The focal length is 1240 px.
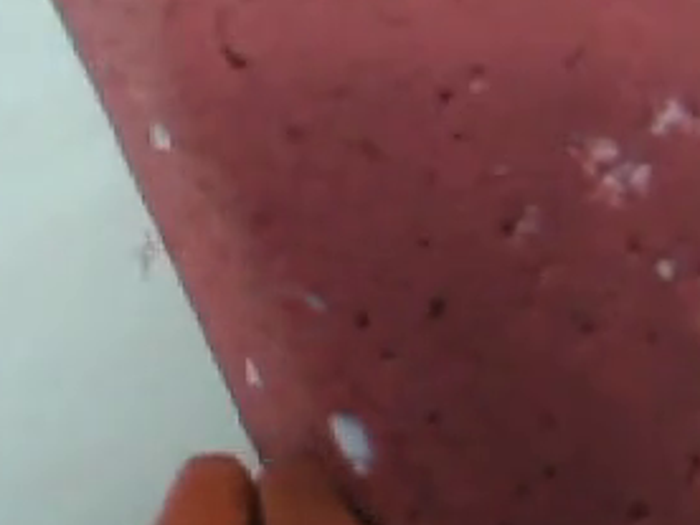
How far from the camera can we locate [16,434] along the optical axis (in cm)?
18.4

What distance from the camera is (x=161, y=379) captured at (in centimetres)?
19.5

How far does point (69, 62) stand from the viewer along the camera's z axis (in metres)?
0.205

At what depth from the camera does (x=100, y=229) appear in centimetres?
19.8

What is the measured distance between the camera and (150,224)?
20.2cm

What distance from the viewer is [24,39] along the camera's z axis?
0.665ft

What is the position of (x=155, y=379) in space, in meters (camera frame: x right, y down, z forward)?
(-0.030, 0.018, 0.195)

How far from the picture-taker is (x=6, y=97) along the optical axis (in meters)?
0.199

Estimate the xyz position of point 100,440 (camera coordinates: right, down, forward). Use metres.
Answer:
(-0.038, 0.027, 0.189)

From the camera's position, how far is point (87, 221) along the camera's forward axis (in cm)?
19.8

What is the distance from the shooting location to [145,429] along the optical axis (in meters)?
0.192
